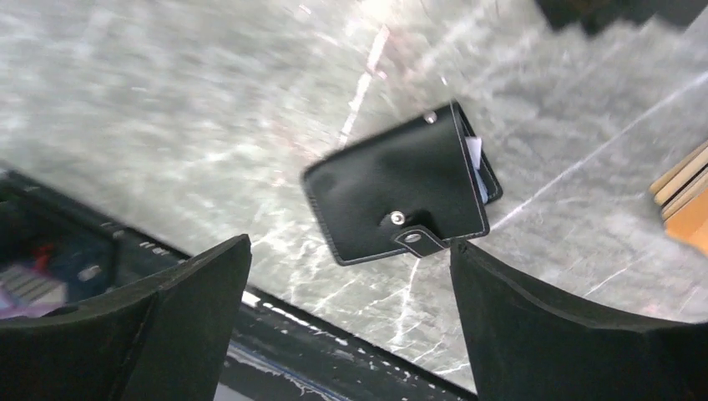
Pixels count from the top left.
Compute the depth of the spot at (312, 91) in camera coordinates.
About 23.0cm.
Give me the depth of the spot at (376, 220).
The depth is 23.4cm.
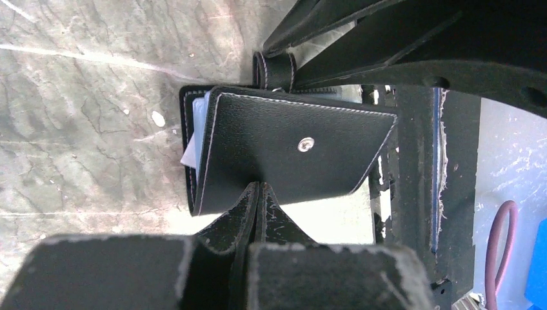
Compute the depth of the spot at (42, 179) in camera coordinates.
About 13.3cm.
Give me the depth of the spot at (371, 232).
The depth is 23.9cm.
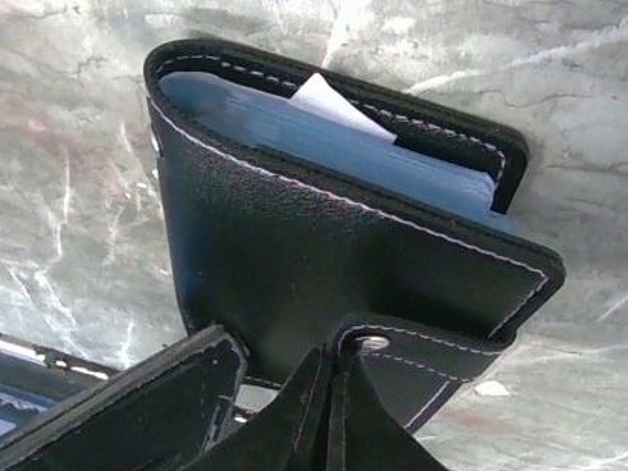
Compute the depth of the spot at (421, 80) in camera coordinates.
About 11.4cm.
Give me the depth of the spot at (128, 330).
The depth is 24.6cm.
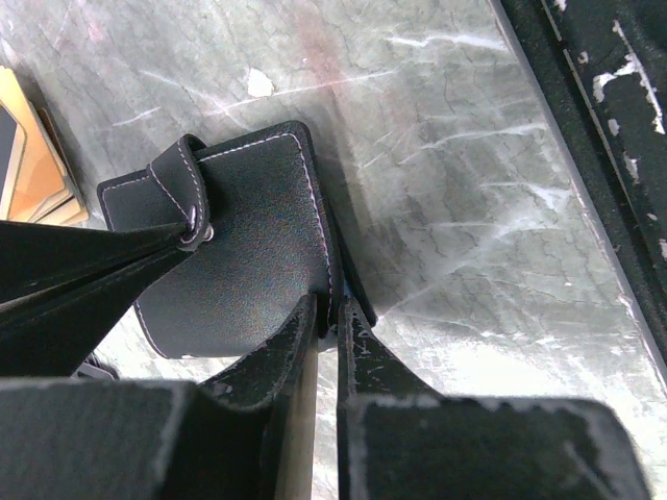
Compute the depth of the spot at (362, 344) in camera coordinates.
About 9.8cm.
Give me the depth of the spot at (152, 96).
The depth is 17.5cm.
